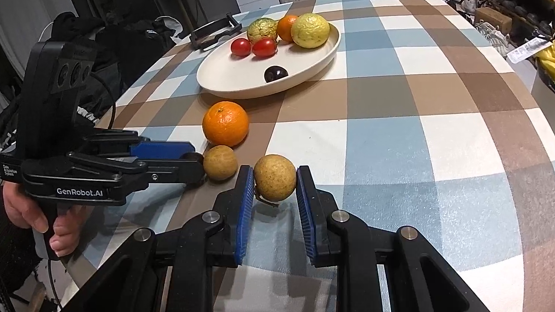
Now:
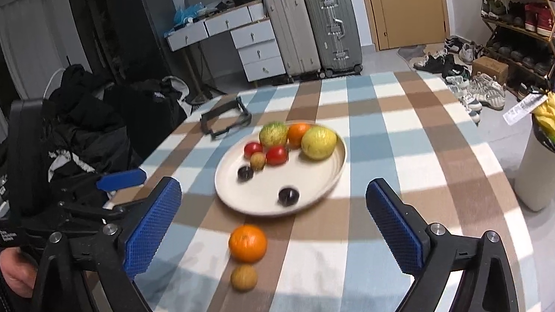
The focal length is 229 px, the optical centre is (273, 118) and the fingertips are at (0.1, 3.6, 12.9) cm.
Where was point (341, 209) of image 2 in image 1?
[338, 88]
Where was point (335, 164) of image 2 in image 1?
[328, 49]
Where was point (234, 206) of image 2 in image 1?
[214, 89]
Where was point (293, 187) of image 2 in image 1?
[281, 67]
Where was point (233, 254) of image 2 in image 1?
[208, 137]
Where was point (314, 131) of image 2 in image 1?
[304, 17]
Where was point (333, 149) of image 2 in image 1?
[326, 38]
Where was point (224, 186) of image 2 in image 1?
[205, 75]
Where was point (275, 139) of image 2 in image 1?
[263, 32]
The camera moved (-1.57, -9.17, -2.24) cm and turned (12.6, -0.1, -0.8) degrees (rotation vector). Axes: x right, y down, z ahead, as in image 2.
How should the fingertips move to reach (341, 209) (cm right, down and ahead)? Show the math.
Match in image 1: (338, 88)
Lens distortion: too large to triangulate
Depth by eye ≈ 25.8 cm
Right of the camera ≈ 8.5 cm
Down from the camera ≈ 11.3 cm
Offset = (right, down, depth) − fingertips = (8.5, 11.3, 25.8) − (0.1, 3.6, 12.9) = (8.4, 7.7, 12.9) cm
Would the fingertips close on that exact spot? no
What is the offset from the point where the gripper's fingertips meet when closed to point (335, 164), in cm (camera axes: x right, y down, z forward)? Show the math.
Match in image 1: (328, 49)
Lens distortion: too large to triangulate
Depth by eye ≈ 32.4 cm
Right of the camera ≈ 9.2 cm
Down from the camera ≈ 6.8 cm
Offset = (right, down, depth) − fingertips = (9.2, 6.8, 32.4) − (0.1, 3.6, 12.9) = (9.1, 3.2, 19.5) cm
Would the fingertips close on that exact spot? no
